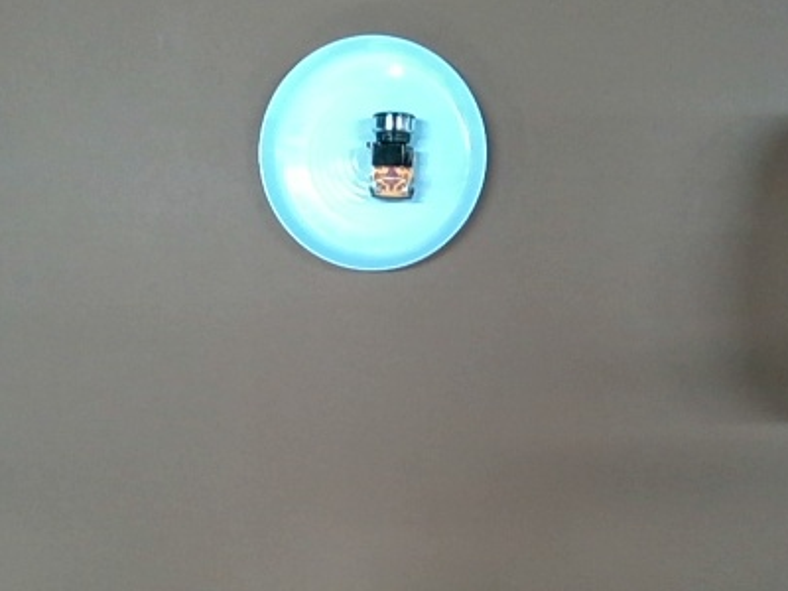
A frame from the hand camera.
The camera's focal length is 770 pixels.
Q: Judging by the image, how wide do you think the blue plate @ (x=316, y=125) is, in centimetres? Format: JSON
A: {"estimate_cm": 18.5}
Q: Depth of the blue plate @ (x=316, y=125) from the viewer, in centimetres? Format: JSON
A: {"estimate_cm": 62.3}
